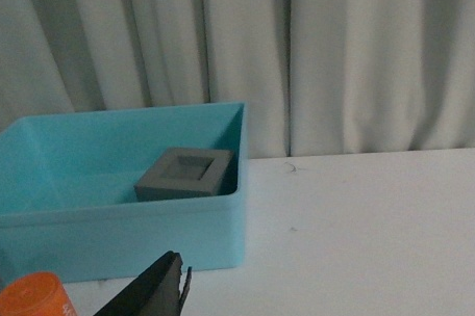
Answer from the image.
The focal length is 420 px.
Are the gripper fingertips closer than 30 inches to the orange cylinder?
Yes.

